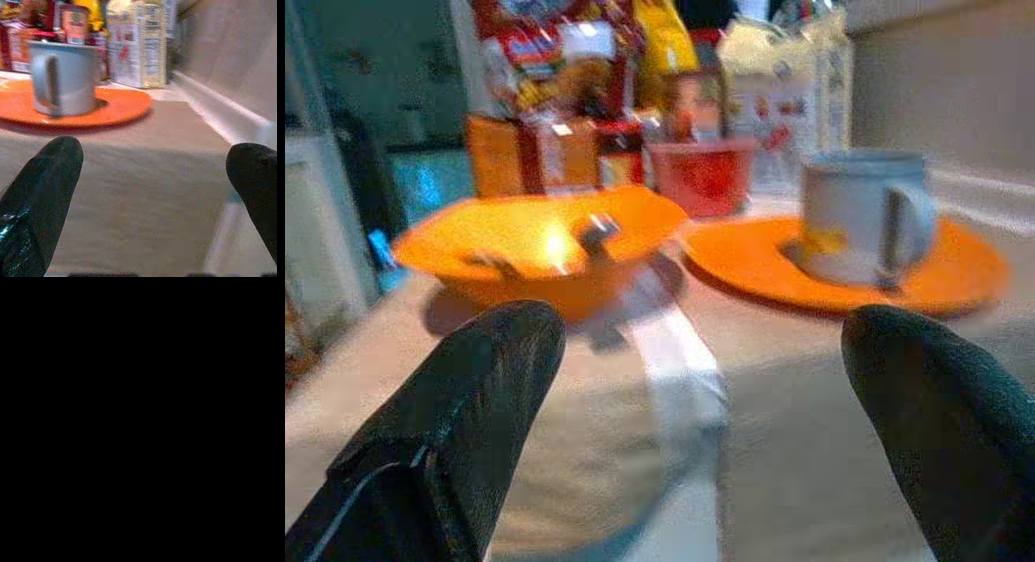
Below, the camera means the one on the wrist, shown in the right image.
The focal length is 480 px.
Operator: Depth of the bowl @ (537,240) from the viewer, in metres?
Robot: 0.373 metres.
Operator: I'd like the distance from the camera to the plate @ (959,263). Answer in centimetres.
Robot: 32.8 centimetres.
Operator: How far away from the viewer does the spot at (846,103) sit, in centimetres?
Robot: 58.2 centimetres.
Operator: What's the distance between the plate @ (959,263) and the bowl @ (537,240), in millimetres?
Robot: 307 millimetres.
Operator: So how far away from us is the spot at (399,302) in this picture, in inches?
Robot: 13.4 inches.
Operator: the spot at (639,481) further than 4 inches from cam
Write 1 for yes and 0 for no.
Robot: 1
